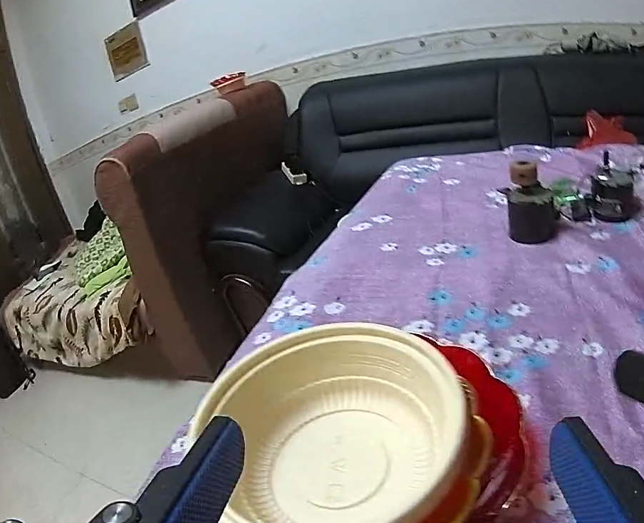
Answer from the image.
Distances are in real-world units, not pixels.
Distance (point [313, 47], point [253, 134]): 51cm
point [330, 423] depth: 25cm
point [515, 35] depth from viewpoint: 146cm
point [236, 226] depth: 146cm
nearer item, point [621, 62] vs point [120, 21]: point [621, 62]
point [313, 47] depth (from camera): 182cm
